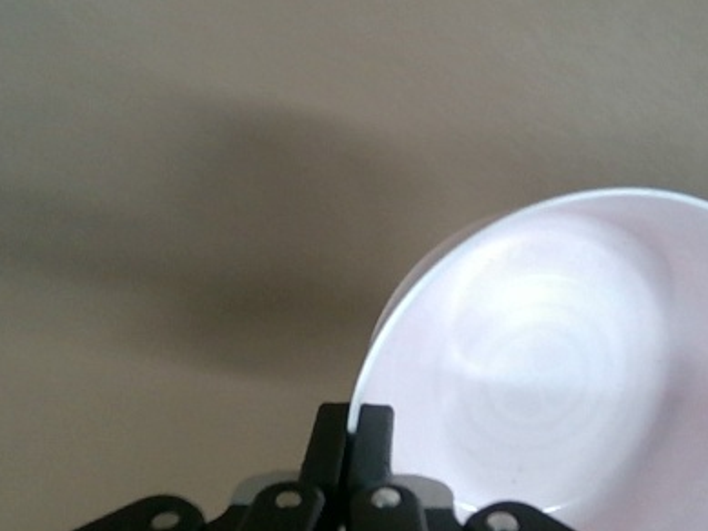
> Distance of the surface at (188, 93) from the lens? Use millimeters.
Close to 300 mm.
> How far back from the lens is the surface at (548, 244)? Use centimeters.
18.9 cm from the camera.
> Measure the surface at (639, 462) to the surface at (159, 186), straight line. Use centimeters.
It comes to 21.8 cm.
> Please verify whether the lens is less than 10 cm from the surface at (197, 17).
Nope
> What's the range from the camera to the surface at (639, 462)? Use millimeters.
199 mm or so.
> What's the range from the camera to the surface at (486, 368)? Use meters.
I'd estimate 0.199 m.
